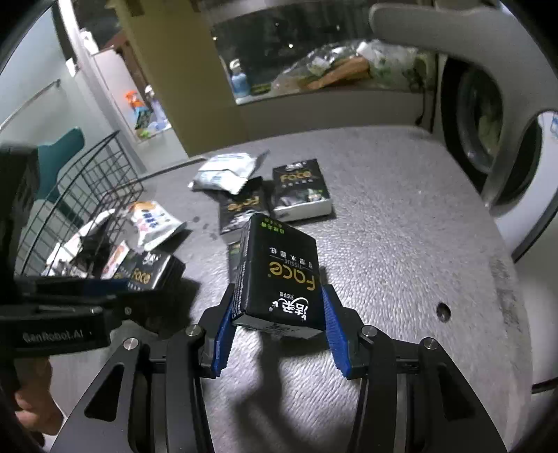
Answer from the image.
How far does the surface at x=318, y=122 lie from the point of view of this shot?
approx. 737 mm
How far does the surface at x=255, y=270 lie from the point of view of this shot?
approx. 102 mm
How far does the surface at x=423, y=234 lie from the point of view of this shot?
approx. 154 mm
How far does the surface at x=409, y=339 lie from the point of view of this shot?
approx. 112 mm
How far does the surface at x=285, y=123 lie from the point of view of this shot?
approx. 760 mm
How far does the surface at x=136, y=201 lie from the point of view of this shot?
approx. 305 mm
